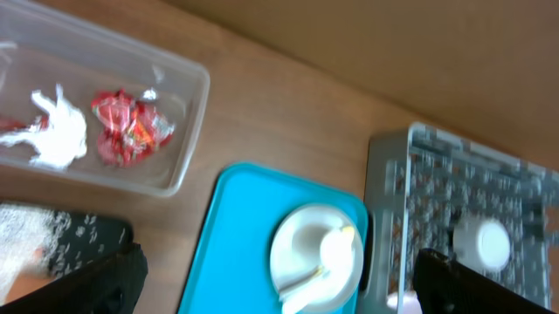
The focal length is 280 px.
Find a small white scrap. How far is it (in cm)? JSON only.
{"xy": [57, 142], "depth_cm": 36.6}
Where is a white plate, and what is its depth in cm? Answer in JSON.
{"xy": [317, 218], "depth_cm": 52.0}
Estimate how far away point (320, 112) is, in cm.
57.4
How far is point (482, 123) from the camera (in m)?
0.65
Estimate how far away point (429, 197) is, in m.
0.60
